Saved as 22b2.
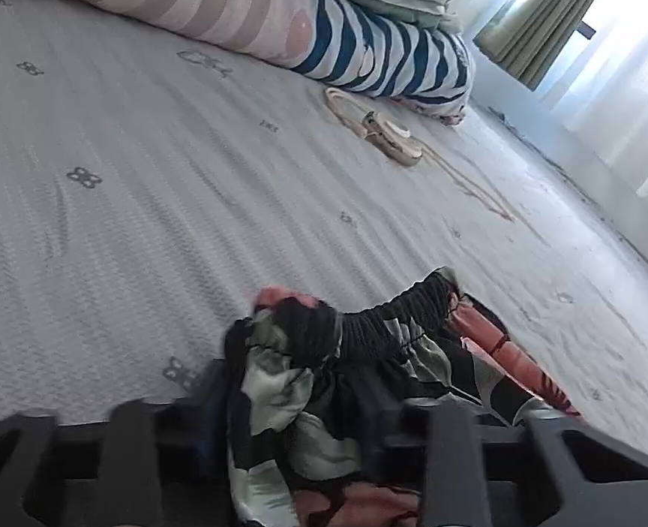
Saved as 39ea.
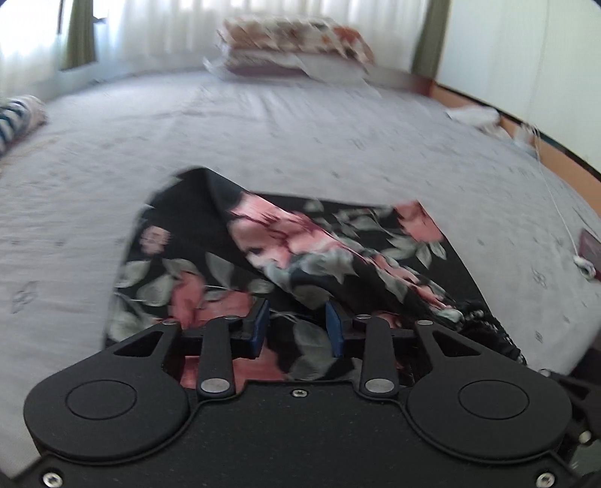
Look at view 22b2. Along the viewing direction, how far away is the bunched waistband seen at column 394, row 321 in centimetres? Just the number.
18.6
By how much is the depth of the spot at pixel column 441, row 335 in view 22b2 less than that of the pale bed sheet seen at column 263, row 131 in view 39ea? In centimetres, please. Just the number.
32.8
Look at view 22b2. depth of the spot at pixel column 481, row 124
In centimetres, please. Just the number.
130.7
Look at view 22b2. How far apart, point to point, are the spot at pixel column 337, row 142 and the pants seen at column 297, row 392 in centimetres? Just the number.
31.0
